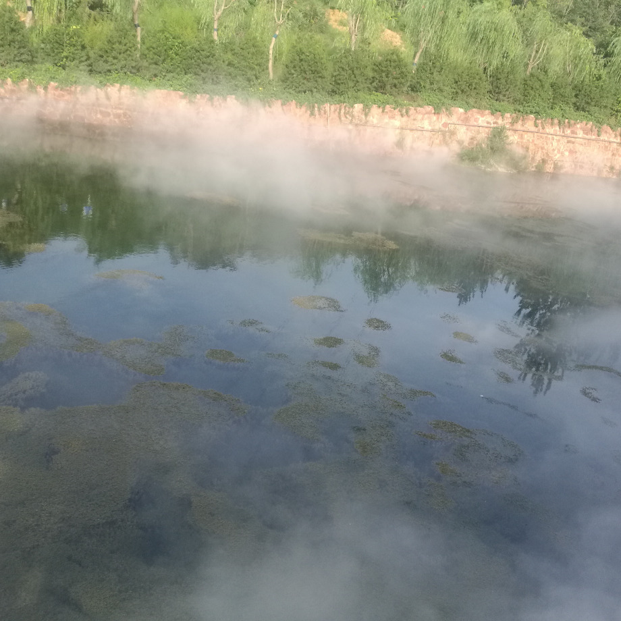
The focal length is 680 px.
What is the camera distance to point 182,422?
750 cm

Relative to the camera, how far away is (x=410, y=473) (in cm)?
731

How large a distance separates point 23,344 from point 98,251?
3.92 m

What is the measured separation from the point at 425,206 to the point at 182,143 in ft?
28.8

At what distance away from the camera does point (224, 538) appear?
602cm

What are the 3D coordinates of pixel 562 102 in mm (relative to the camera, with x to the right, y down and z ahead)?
(10488, -8663, 28359)

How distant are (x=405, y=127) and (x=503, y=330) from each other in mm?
16017

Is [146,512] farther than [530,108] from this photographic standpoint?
No

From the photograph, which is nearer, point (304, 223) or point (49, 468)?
point (49, 468)

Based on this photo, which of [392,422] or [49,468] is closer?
[49,468]

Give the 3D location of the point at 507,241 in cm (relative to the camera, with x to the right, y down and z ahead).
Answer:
(487, -171, 1681)

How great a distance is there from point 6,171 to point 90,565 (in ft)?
43.1

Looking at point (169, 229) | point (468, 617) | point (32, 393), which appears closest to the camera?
point (468, 617)

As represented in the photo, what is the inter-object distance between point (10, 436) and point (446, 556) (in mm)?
4378

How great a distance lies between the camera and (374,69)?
26.1 metres

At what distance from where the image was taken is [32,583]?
526cm

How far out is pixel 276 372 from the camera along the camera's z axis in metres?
8.82

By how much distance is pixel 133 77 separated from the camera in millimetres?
23828

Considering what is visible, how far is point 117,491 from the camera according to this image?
6328mm

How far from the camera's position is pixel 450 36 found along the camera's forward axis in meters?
28.2

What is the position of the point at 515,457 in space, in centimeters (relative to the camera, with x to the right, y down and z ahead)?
(239, 172, 794)

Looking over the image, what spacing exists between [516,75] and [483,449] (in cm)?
2351

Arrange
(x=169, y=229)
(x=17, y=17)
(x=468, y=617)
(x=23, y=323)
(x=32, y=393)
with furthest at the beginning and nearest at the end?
(x=17, y=17)
(x=169, y=229)
(x=23, y=323)
(x=32, y=393)
(x=468, y=617)
